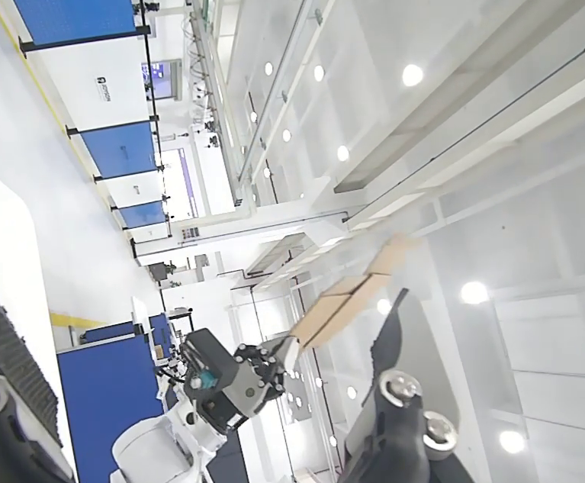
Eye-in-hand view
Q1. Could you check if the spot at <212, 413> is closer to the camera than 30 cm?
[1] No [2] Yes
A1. [1] No

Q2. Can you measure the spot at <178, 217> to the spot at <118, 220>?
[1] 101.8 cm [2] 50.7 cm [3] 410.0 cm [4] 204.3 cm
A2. [1] 101.8 cm

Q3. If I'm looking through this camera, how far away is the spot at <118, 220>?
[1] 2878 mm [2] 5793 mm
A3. [2] 5793 mm

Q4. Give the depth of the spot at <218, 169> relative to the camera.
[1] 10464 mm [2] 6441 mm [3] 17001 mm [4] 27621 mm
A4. [2] 6441 mm

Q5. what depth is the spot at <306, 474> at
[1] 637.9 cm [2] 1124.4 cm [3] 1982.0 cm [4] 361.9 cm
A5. [1] 637.9 cm

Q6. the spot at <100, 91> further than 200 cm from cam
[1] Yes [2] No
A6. [1] Yes

